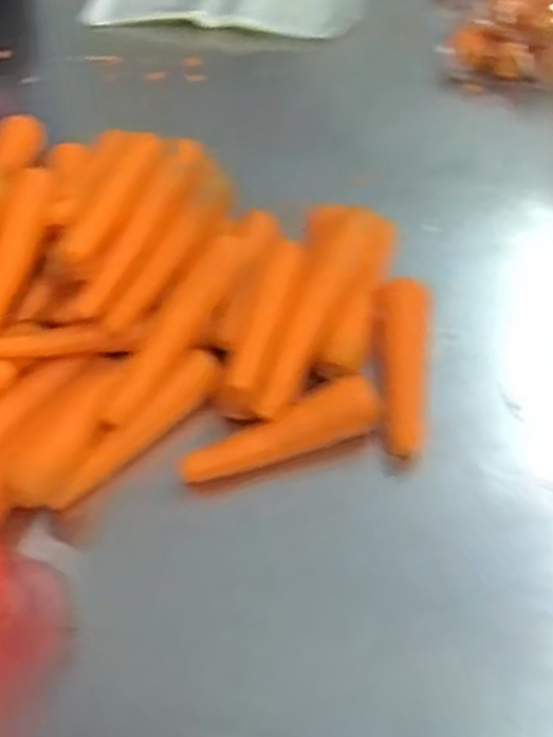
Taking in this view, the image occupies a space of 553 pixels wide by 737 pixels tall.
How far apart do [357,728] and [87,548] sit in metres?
0.225

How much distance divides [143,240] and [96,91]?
1.431 ft

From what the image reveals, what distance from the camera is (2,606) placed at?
59.6 cm

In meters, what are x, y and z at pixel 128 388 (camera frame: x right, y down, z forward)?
(-0.117, 0.015, 0.656)

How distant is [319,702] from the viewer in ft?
1.908

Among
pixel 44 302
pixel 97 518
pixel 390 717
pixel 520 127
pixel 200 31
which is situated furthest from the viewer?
pixel 200 31

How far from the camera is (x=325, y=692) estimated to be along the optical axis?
1.918 feet

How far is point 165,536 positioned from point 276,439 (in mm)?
109

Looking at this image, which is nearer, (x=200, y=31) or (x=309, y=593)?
(x=309, y=593)

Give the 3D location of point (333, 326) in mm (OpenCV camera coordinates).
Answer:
(46, -35, 669)

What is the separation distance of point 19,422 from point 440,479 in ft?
1.079

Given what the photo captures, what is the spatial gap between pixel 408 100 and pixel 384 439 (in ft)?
1.446

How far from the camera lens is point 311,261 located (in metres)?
0.673

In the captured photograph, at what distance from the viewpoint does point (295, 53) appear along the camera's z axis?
3.133 feet

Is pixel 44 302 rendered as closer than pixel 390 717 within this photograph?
No

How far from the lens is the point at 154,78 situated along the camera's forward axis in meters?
0.936

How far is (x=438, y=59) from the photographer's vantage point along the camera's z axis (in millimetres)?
860

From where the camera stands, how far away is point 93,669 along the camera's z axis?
58.9 cm

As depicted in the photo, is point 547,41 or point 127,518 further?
point 547,41

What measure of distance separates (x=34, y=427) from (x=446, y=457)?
1.053 feet

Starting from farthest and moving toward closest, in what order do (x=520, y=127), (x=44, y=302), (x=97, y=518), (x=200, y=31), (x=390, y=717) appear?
(x=200, y=31) → (x=520, y=127) → (x=44, y=302) → (x=97, y=518) → (x=390, y=717)

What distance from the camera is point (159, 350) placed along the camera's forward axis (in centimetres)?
66.7

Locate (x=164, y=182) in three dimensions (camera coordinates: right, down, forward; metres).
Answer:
(-0.089, -0.148, 0.640)
